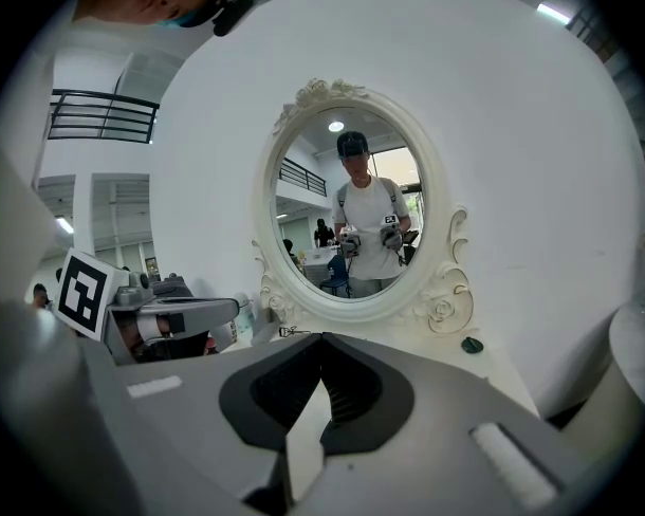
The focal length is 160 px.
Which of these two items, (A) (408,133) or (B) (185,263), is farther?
(B) (185,263)

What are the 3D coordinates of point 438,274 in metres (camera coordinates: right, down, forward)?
(0.266, 0.038, 0.320)

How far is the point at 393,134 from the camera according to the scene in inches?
12.90

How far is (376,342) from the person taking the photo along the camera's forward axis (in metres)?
0.399

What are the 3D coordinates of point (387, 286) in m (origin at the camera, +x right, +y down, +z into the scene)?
(0.175, 0.076, 0.411)

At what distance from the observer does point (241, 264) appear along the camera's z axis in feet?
1.955

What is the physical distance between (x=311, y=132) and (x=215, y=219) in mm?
537

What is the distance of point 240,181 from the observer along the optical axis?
0.519m

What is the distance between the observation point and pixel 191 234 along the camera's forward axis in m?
0.761

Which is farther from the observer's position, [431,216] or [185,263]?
[185,263]

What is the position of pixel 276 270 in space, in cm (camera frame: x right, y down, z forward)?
(-15.1, 4.0, 51.3)

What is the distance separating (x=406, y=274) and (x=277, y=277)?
38.5cm

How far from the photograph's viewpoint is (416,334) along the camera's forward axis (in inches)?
14.45

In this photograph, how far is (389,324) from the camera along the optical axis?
0.396m

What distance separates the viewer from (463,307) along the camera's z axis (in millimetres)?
304

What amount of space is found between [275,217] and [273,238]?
72 millimetres

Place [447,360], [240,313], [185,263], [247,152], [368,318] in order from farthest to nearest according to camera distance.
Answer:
[185,263] > [240,313] > [247,152] > [368,318] > [447,360]

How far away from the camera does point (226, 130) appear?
1.683 ft

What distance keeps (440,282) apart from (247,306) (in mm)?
640

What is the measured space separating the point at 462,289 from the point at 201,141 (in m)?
1.215

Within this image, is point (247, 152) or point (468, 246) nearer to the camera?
point (468, 246)

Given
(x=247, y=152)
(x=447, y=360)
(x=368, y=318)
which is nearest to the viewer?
(x=447, y=360)

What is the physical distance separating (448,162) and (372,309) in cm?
39.8
